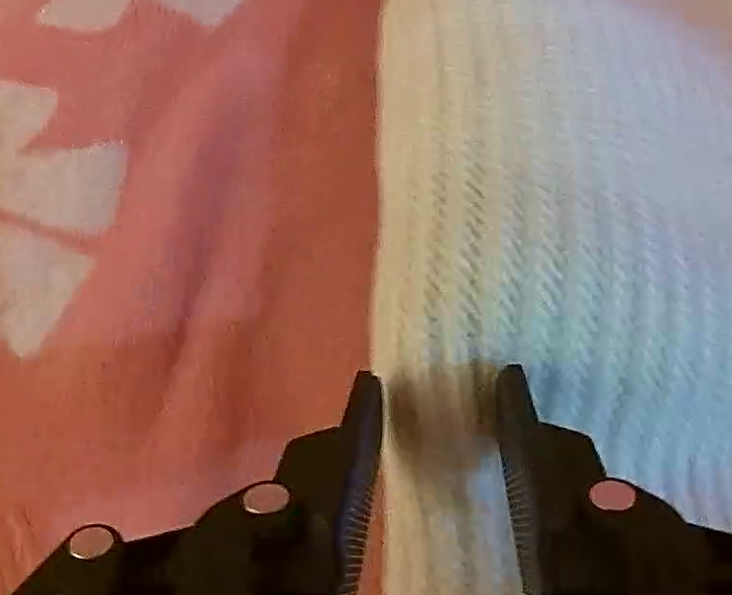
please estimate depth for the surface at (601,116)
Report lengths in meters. Around 0.134 meters.
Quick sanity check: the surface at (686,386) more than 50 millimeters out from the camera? Yes
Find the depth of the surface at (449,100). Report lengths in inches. I'd say 5.5 inches.
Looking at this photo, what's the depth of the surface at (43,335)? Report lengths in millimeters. Roughly 150 millimeters.
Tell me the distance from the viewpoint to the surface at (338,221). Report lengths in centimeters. 17.9 centimeters, roughly.
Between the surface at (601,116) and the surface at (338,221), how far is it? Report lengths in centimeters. The distance is about 8.3 centimeters.
